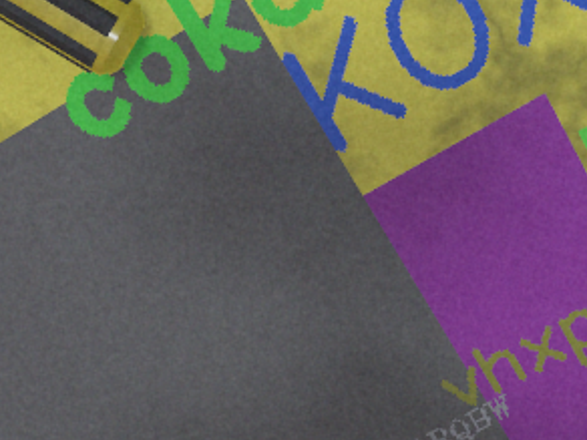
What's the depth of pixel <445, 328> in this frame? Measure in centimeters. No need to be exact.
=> Maybe 27 centimeters.
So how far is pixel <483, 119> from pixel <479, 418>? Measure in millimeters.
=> ~83 millimeters
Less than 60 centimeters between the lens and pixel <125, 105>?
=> Yep
